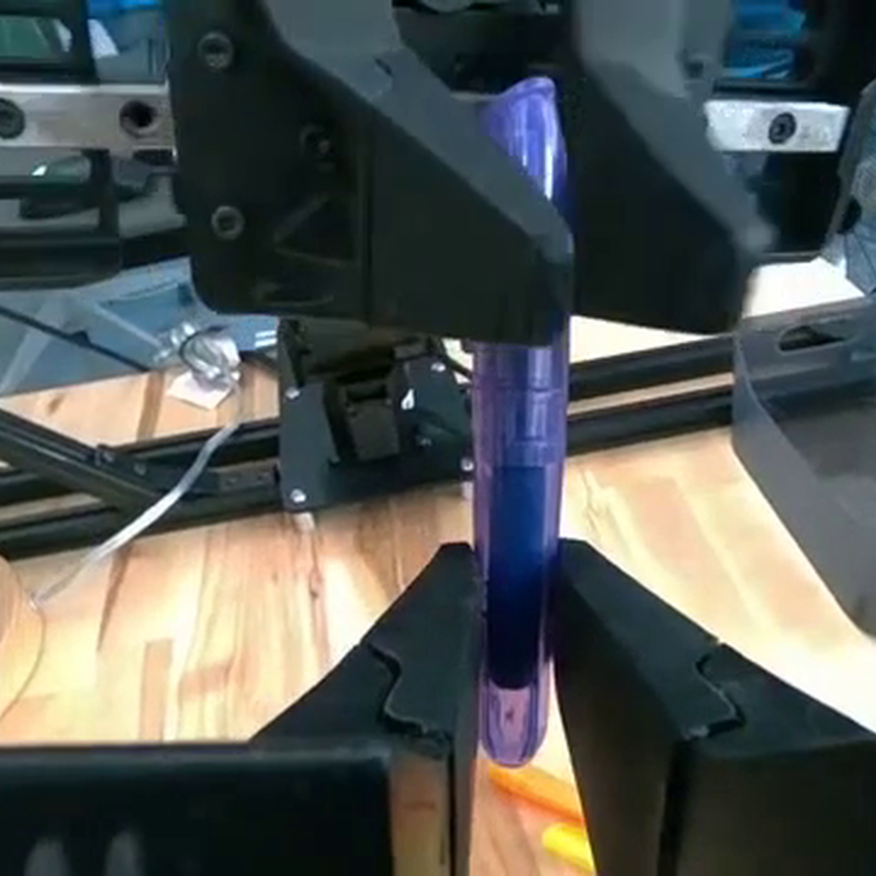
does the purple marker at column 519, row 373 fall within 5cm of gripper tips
Yes.
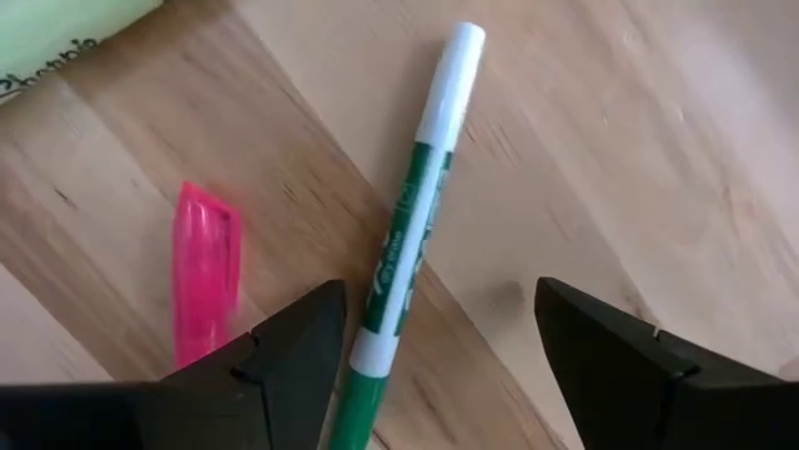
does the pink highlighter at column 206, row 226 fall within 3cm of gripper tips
No.
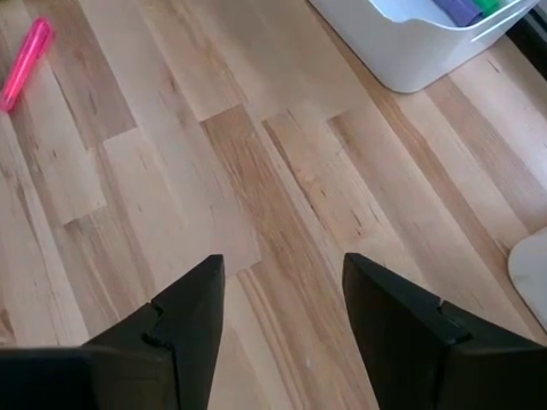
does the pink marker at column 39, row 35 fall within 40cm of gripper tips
Yes.
